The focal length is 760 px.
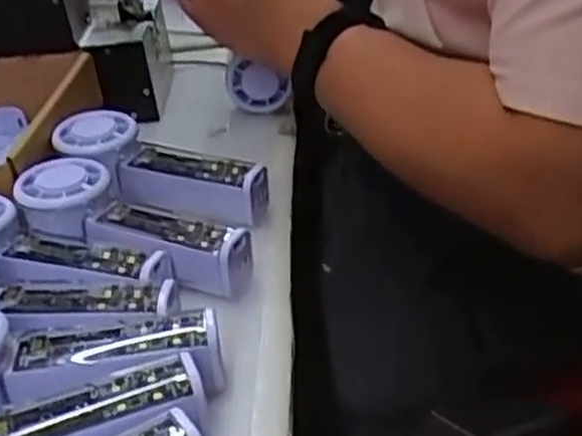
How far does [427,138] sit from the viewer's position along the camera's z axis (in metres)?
0.589

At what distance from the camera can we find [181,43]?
34.32 inches

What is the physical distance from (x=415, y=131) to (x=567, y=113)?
200 millimetres

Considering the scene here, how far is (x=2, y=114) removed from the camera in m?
0.682

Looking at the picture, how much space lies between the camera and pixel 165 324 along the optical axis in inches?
15.10

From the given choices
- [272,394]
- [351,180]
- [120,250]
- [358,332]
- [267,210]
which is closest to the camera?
[272,394]

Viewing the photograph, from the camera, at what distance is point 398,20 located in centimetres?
63.3

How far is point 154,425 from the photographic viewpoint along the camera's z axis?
324mm

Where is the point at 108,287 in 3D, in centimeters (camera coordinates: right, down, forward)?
(-9.9, 3.8, 41.4)

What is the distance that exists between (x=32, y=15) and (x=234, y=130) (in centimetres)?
19.5

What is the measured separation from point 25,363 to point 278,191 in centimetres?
24.7

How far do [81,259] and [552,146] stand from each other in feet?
0.881

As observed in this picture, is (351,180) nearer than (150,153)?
No

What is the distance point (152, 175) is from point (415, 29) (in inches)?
11.56

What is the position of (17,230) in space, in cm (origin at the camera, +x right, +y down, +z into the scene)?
(-16.6, 0.8, 46.7)

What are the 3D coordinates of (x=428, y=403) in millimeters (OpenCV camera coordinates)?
(109, 146, 597)

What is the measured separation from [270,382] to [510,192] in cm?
16.2

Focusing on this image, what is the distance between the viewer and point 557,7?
0.382m

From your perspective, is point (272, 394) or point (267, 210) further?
point (267, 210)

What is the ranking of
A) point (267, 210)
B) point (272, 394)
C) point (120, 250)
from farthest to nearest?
1. point (267, 210)
2. point (120, 250)
3. point (272, 394)

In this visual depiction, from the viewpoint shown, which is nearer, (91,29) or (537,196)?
(537,196)

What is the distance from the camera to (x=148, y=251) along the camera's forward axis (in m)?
0.444

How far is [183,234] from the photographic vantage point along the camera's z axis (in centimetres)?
44.6
